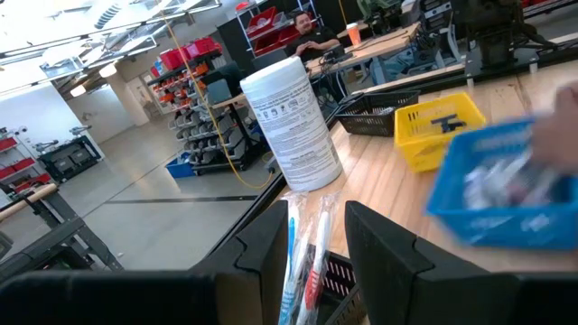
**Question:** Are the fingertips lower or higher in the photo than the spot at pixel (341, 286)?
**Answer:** Higher

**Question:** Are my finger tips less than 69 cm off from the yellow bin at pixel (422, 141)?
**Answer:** Yes

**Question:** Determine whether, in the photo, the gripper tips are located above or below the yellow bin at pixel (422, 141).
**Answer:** Below

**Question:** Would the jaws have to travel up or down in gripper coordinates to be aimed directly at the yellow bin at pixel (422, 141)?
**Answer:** Down

